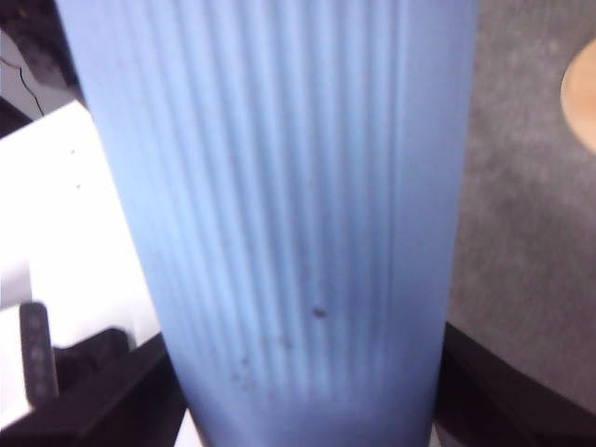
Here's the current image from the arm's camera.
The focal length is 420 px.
Tell me how far into the scene point (184, 194) sits, measured from the camera. Report lengths in cm. No need to be exact.
6 cm
Which object lies further away from the lens, point (565, 77) or point (468, 345)?
point (565, 77)
Compute the depth of point (141, 324) in camera coordinates. Report lengths in cm. No need to be exact.
34 cm
Say how far point (39, 373) is from point (468, 345). Report lengths in cm. No need to be exact.
24 cm
